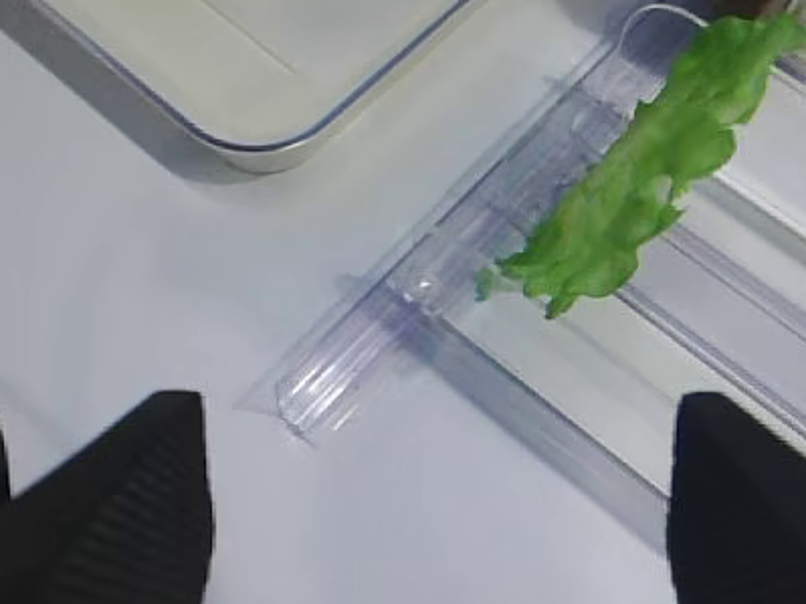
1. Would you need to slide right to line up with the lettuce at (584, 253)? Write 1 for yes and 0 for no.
1
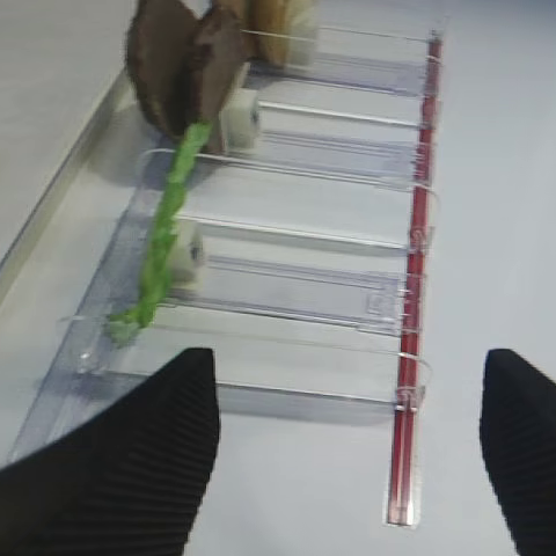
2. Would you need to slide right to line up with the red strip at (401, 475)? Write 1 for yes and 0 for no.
1
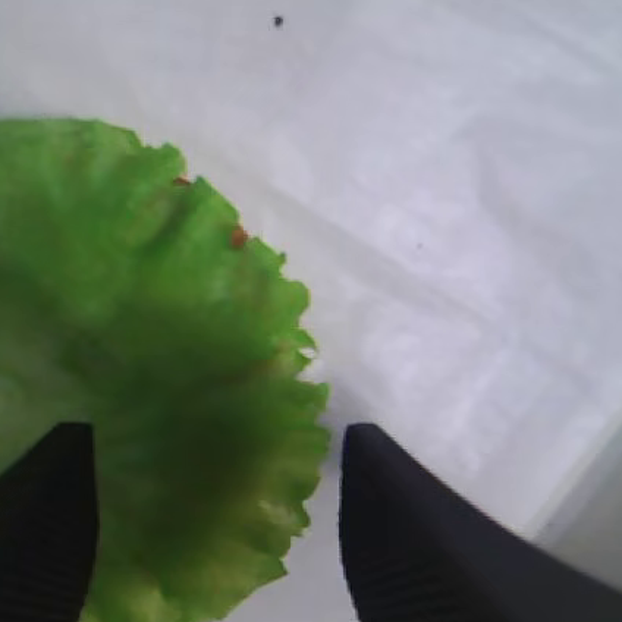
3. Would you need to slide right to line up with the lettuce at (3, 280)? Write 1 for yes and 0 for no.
0
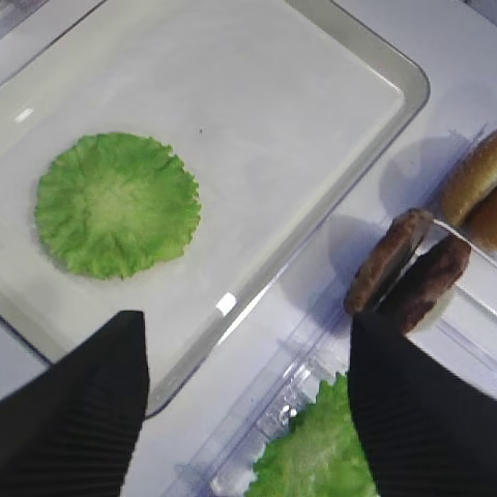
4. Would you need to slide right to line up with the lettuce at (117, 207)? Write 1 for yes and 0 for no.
0
